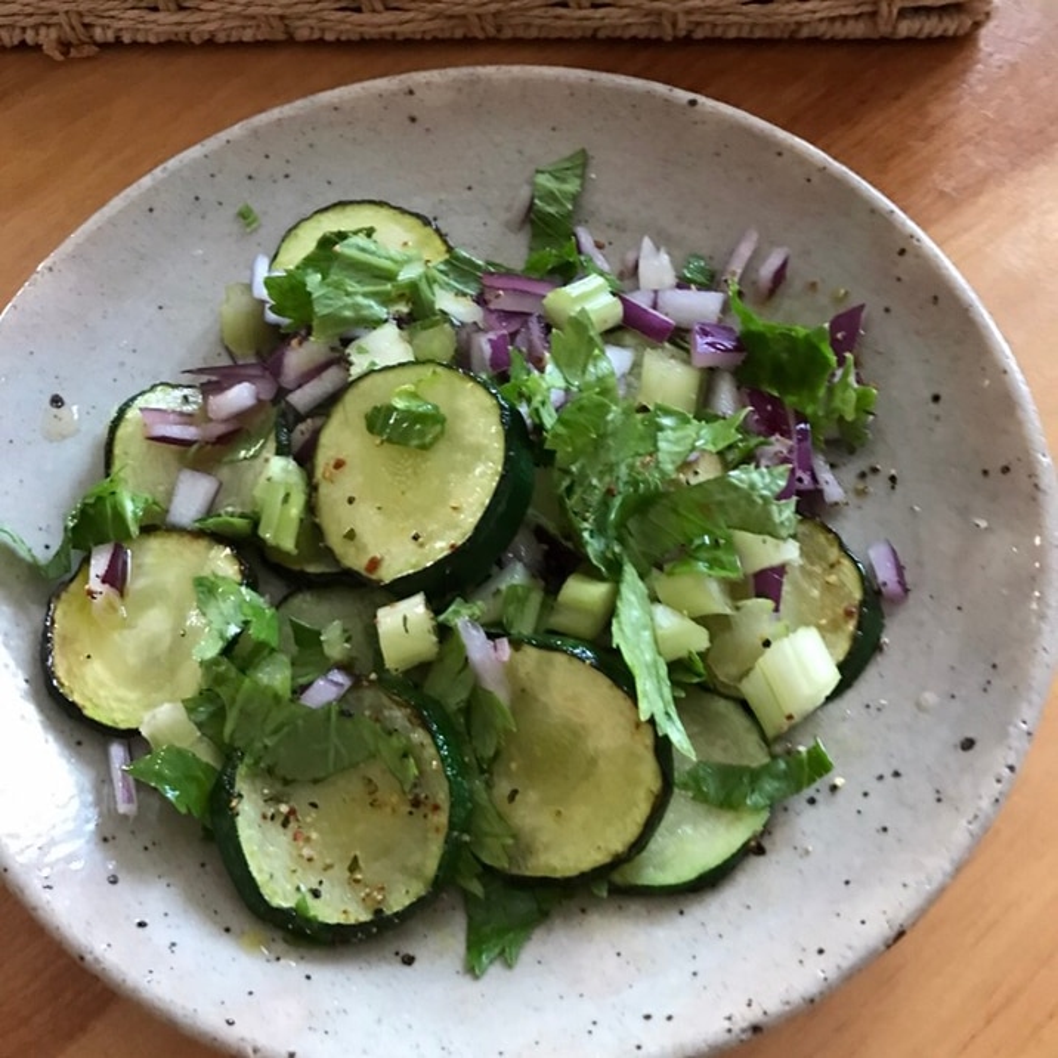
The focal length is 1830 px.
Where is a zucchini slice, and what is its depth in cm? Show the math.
Pixel: (347, 831)
Edges: (241, 893), (460, 766)
Apparent span = sqrt((460 - 241)**2 + (893 - 766)**2) = 253 px
True span ~ 4.5 cm
Distance from the camera = focal length * true span / apparent span = 1830 * 4.5 / 253 = 32.5 cm
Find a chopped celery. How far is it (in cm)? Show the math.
Pixel: (789, 680)
Edges: (760, 723), (820, 634)
Apparent span = sqrt((820 - 760)**2 + (723 - 634)**2) = 107 px
True span ~ 2.0 cm
Distance from the camera = focal length * true span / apparent span = 1830 * 2.0 / 107 = 34.2 cm
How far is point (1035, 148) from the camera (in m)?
0.408
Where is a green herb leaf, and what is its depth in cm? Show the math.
Pixel: (646, 658)
Edges: (622, 563), (681, 752)
Apparent span = sqrt((681 - 622)**2 + (752 - 563)**2) = 198 px
True span ~ 3.5 cm
Distance from the camera = focal length * true span / apparent span = 1830 * 3.5 / 198 = 32.3 cm
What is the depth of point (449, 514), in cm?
33.6
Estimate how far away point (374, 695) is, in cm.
33.0
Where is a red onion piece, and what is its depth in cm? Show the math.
Pixel: (486, 658)
Edges: (464, 618), (509, 704)
Apparent span = sqrt((509 - 464)**2 + (704 - 618)**2) = 97 px
True span ~ 1.7 cm
Distance from the camera = focal length * true span / apparent span = 1830 * 1.7 / 97 = 32.1 cm
